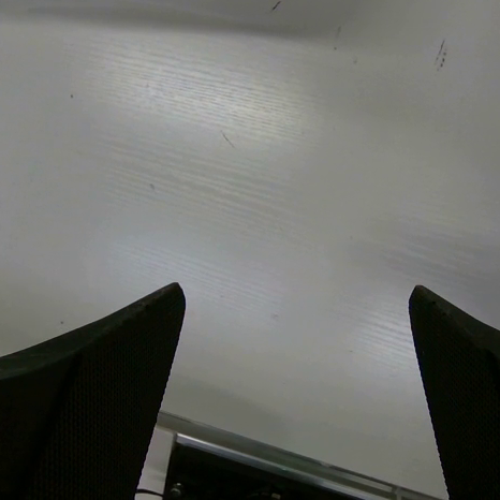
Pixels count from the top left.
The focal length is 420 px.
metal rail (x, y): (281, 457)
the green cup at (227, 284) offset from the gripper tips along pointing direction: Not visible.
